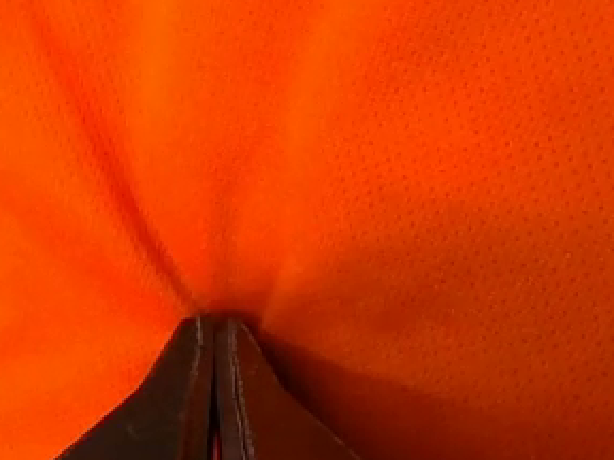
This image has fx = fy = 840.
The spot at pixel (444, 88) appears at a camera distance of 12.1 centimeters.
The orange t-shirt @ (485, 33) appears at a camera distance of 11.9 centimeters.
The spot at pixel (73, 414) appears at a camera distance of 15.9 centimeters.
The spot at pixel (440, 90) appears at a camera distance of 12.2 centimeters.
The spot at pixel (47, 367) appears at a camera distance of 15.8 centimeters.
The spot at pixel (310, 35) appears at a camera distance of 12.8 centimeters.
